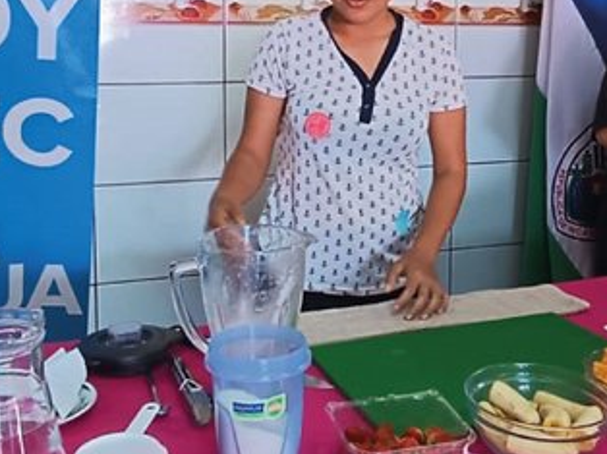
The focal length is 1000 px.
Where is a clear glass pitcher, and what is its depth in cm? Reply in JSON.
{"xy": [244, 277], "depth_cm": 129.3}
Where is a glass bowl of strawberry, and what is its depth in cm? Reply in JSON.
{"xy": [399, 439], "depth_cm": 105.7}
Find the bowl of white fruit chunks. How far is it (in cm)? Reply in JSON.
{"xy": [538, 416], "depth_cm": 109.7}
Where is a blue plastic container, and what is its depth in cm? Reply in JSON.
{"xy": [258, 400], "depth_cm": 102.9}
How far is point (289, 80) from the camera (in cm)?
185.1
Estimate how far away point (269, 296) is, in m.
1.292
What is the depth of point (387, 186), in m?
1.880
